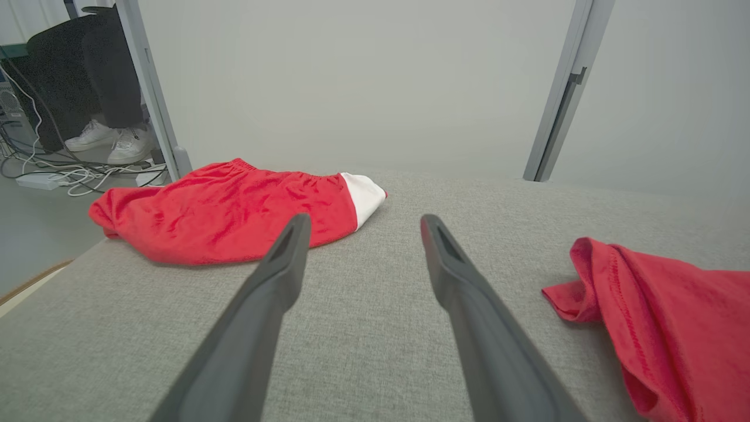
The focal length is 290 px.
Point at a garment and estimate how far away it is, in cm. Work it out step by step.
Location: (212, 218)
Opposite edges: (119, 237), (372, 181)
Size in the image = √((372 - 119)² + (237 - 181)²) = 259 px
Real size ≈ 25.9 cm
Distance = focal length × real size / size in the image = 290 × 25.9 / 259 = 29.0 cm
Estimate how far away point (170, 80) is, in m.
0.736
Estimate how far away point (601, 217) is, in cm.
33.1
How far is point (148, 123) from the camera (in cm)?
129.8
